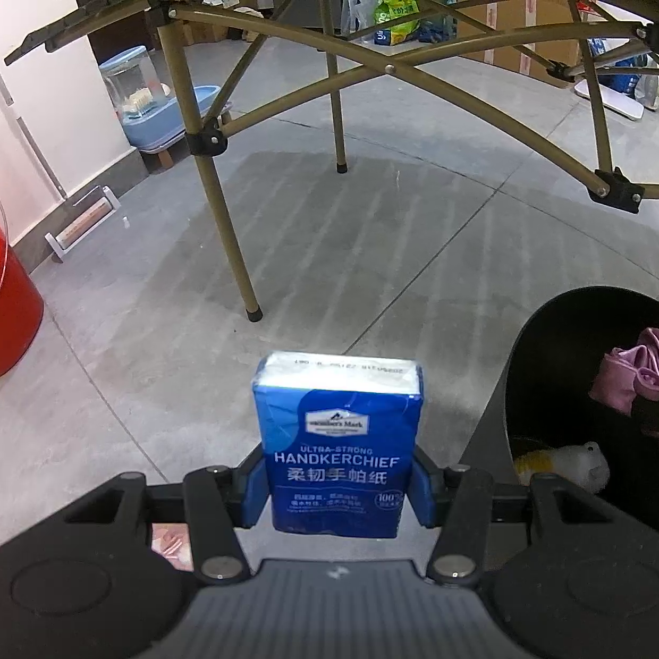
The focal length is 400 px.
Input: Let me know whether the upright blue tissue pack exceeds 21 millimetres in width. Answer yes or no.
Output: Yes
